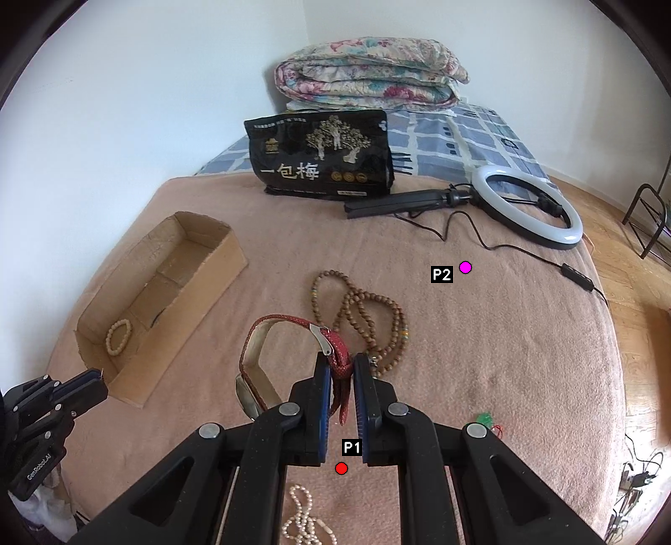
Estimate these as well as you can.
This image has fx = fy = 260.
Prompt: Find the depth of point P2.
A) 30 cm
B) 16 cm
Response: A

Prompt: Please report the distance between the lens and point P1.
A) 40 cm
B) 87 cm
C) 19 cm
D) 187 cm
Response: C

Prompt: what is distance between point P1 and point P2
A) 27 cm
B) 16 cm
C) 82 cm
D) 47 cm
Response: A

